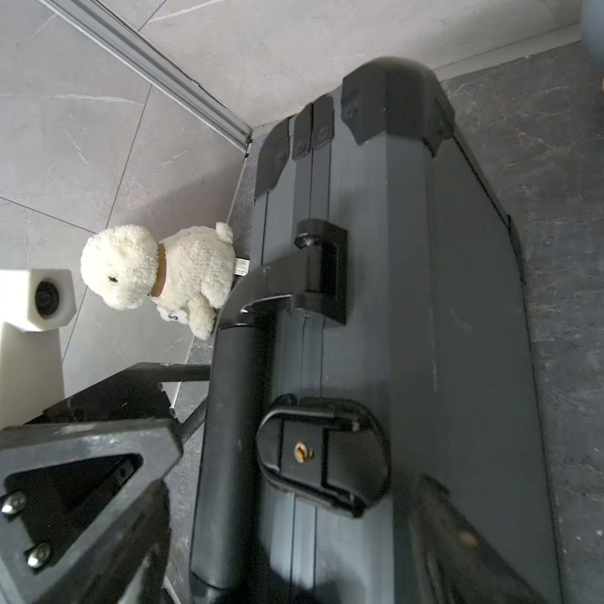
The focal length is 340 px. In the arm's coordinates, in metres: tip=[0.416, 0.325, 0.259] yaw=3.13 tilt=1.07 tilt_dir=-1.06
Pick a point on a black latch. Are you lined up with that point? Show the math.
Black latch: at (321, 441)
Where the gripper would land if lowered straight down: (327, 492)
Error right in the image ≈ 0.000 m
Error up in the image ≈ 0.014 m
Image right, in the arm's axes = (cos(yaw), sin(yaw)) = (cos(3.13), sin(3.13)) = (-1.000, 0.012)
Image up, in the arm's axes = (-sin(yaw), cos(yaw)) = (-0.012, -1.000)
Move = error right · image right + error up · image up = 0.000 · (-1.000, 0.012) + 0.014 · (-0.012, -1.000) = (0.000, -0.014) m
Target = tip + move = (0.416, 0.325) + (0.000, -0.014) = (0.416, 0.311) m
Length of the move = √(0.000² + (-0.014)²) = 0.014 m
Lined up (within 0.02 m)? 0.014 < 0.02, so yes
